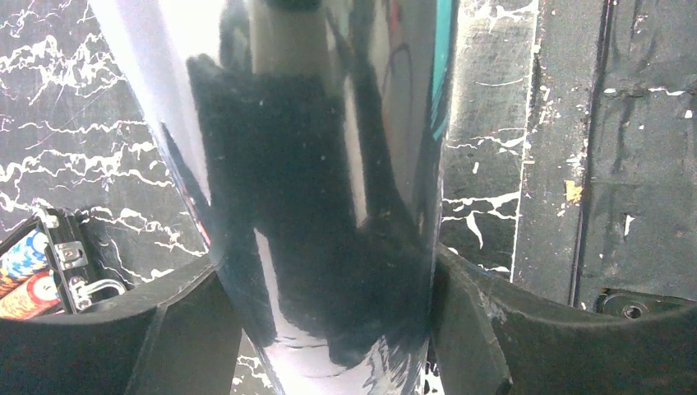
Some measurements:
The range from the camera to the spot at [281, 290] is 8.4 cm.
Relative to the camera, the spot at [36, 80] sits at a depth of 42.1 cm.
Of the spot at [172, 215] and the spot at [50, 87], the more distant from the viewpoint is the spot at [50, 87].
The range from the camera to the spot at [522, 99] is 21.5 cm.
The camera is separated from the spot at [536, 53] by 21.3 cm.
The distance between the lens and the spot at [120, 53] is 6.1 cm.
